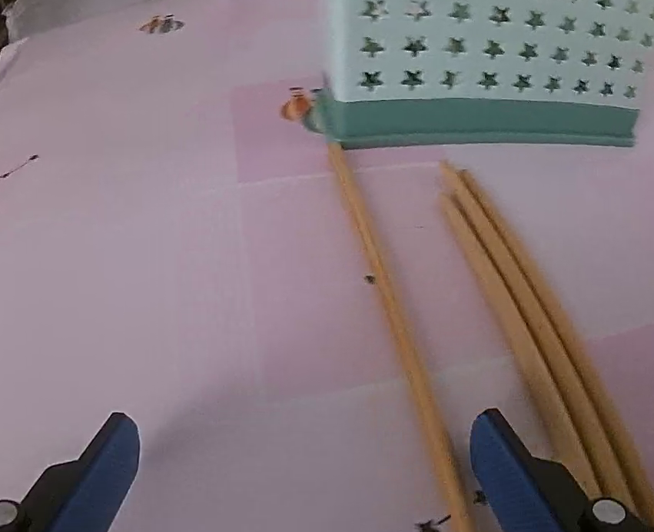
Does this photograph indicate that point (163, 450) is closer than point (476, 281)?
Yes

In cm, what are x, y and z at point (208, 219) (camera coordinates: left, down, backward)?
(4.7, -1.9, -18.3)

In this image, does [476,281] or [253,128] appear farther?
[253,128]

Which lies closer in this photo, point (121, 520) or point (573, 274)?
point (121, 520)

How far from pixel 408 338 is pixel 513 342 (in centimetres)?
3.5

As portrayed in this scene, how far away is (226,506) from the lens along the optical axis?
109mm

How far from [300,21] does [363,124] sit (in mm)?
188

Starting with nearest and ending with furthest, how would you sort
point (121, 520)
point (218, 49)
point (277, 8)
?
point (121, 520)
point (218, 49)
point (277, 8)

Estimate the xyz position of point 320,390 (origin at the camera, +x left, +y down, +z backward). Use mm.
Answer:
(2, 36, -133)

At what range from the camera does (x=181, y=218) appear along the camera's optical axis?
0.183 m

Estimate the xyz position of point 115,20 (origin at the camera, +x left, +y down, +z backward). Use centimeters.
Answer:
(20.0, -24.2, -38.1)

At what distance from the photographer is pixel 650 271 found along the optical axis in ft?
0.546

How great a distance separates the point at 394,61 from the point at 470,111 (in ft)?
0.154

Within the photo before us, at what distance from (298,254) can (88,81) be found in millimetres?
231

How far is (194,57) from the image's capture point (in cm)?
29.6

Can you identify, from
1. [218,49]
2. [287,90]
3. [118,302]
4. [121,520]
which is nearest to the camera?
[121,520]

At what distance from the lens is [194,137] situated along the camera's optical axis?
22.3 centimetres

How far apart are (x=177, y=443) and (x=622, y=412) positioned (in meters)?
0.138

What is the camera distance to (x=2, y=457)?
0.113 meters

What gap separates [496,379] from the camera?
135 millimetres

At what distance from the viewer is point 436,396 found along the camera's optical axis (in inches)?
5.20

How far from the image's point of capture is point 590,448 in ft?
0.383

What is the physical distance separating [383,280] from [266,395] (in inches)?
2.21
